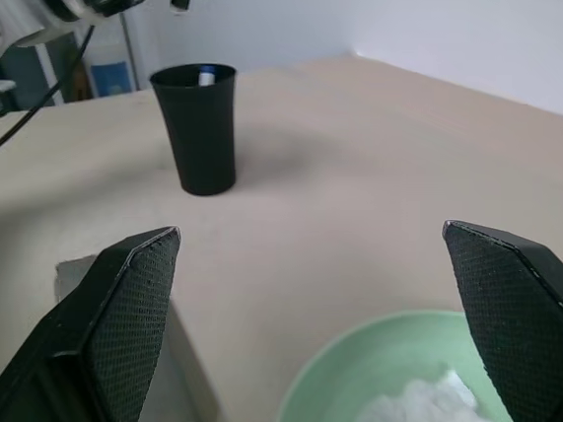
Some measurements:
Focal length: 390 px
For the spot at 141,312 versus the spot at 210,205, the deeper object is the spot at 210,205.
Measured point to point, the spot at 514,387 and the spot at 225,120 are 32.9 centimeters apart.
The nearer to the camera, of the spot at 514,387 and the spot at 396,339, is the spot at 514,387.
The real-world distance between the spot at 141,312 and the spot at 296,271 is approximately 23.0 centimeters.
